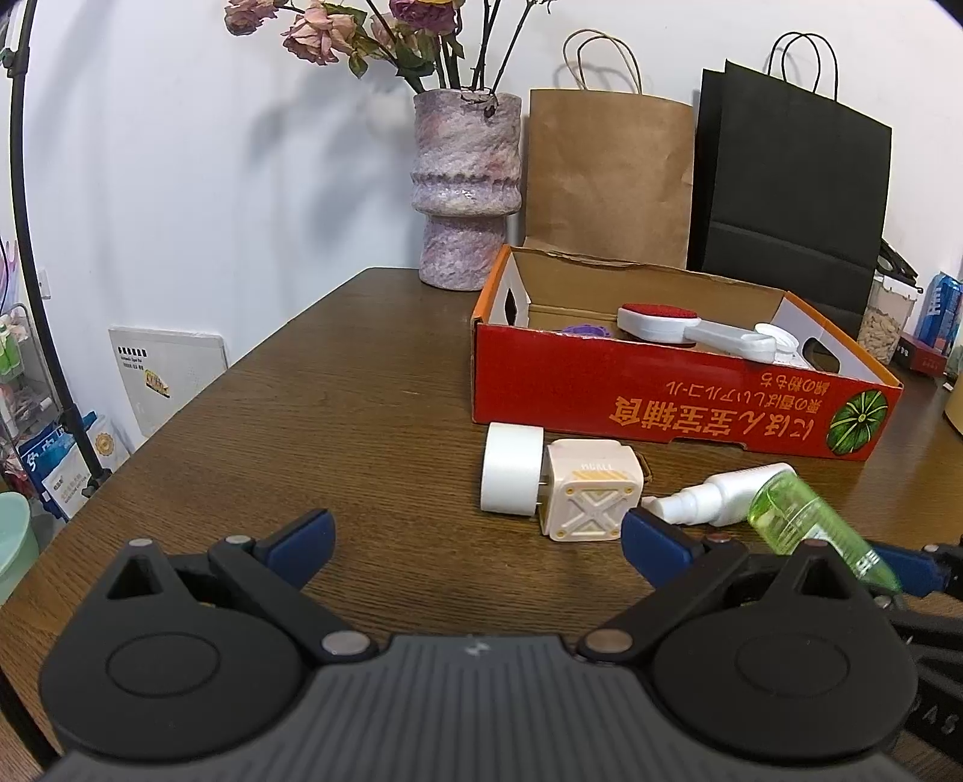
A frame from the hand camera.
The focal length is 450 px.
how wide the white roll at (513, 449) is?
2.5 centimetres
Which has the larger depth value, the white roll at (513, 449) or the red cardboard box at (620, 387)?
the red cardboard box
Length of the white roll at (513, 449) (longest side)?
4.2 centimetres
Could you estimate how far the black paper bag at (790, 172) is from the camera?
37.6 centimetres
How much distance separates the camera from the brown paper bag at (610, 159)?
46.1 centimetres
